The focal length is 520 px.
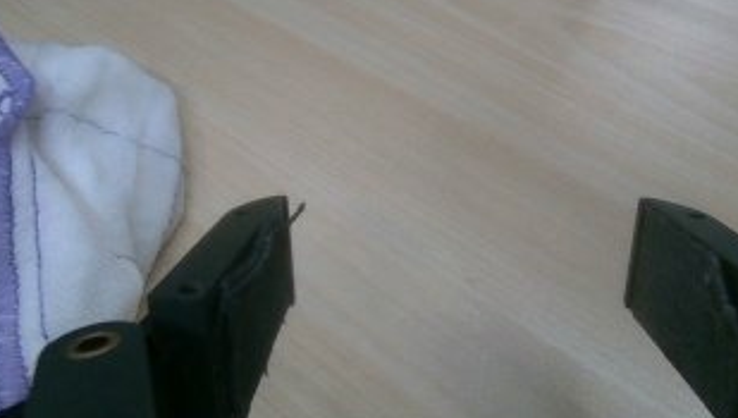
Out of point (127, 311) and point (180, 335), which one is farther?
point (127, 311)

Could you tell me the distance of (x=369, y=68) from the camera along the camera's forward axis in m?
0.19

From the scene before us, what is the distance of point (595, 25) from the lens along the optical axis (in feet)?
0.62

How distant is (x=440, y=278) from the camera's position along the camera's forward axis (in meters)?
0.15

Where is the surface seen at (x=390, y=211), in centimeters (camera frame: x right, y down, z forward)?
(0.7, 0.1, 16.1)

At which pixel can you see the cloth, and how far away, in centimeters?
[20, 204], 13.9 centimeters

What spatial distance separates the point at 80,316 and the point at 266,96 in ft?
0.32

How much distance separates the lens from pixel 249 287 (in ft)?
0.25

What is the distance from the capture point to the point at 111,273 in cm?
14.0

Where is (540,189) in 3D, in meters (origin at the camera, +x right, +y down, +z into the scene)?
(0.053, -0.006, 0.156)

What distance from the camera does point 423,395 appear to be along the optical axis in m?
0.13

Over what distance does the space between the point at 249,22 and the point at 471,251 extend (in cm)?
13.8

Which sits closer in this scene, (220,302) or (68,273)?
(220,302)

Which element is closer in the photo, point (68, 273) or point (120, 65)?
point (68, 273)

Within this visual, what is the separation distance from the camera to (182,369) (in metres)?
0.07

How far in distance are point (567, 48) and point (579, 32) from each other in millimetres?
11

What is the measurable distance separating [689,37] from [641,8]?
0.88 inches

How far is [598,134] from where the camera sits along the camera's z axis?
164 mm
